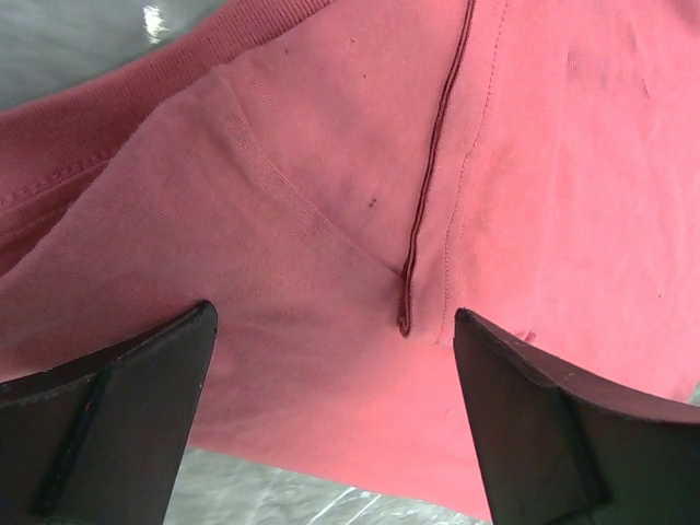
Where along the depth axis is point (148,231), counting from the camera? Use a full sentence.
Measured from the camera, point (148,231) is 0.122 m away.
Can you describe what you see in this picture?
Two dark gripper fingers are held over a pinkish-red garment with visible seams, lying on a shiny grey surface.
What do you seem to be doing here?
I seem to be handling a garment, perhaps to fold it or pick it up.
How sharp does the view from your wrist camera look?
Slightly soft and grainy
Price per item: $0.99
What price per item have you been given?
$0.99
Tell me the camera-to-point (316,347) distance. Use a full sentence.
Looking through the camera, point (316,347) is about 0.176 m away.
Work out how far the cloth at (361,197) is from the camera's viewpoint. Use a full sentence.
From the viewpoint of this photo, the cloth at (361,197) is 0.159 m away.
